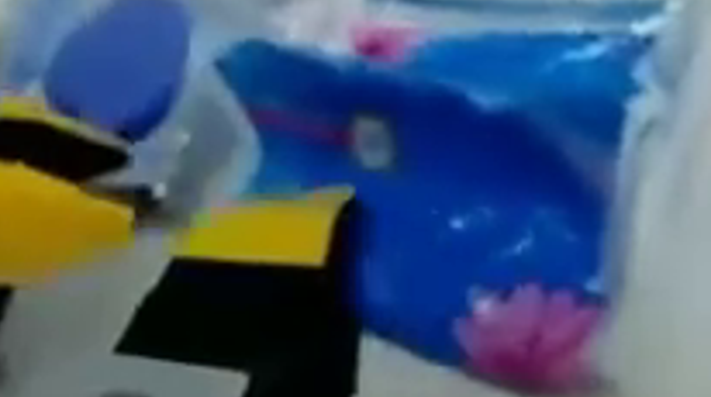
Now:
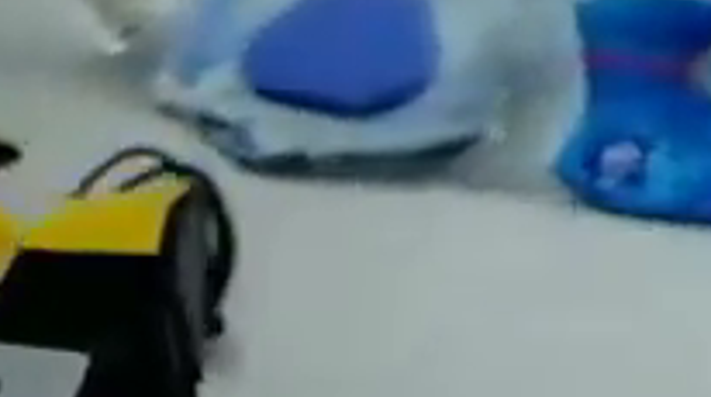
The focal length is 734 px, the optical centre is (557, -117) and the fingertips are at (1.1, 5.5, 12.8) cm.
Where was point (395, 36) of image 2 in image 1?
[154, 56]
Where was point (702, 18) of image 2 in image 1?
[339, 86]
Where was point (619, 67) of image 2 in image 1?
[281, 128]
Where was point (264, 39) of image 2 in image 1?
[61, 55]
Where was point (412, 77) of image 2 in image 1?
[150, 105]
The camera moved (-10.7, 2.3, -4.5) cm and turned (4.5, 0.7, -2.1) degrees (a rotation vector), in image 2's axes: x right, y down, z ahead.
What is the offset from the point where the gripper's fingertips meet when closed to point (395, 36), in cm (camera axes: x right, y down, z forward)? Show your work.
Same point in image 1: (154, 56)
Lens distortion: too large to triangulate
Estimated depth ≈ 30.4 cm
Right of the camera ≈ -7.0 cm
Down from the camera ≈ 6.6 cm
Offset = (right, down, depth) - fingertips = (-7.0, 6.6, 30.4) - (1.1, 5.5, 12.8) = (-8.1, 1.1, 17.6) cm
Is that point where the fingertips would close? no
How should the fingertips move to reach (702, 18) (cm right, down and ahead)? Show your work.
Same point in image 1: (339, 86)
Lens distortion: large, but it mostly cancels out here
With the camera's turn undone = (339, 86) rotated by (-4.5, -0.7, 2.1) degrees = (315, 142)
Parallax in x = 315 - 702 = -387 px
Pixels from centre = 315 - 557 = -242 px
Depth = (focal length · move right - pixels from centre · move ahead) / parallax = (734 · (-10.7) - (-242) · (-4.5)) / (-387) = (-7853.8 - 1089) / (-387) = -8942.8 / (-387) = 23.1 cm
Right of the camera ≈ 4.7 cm
Down from the camera ≈ 4.4 cm
Offset = (right, down, depth) - fingertips = (4.7, 4.4, 23.1) - (1.1, 5.5, 12.8) = (3.6, -1.1, 10.3) cm
Is that point where the fingertips would close? no
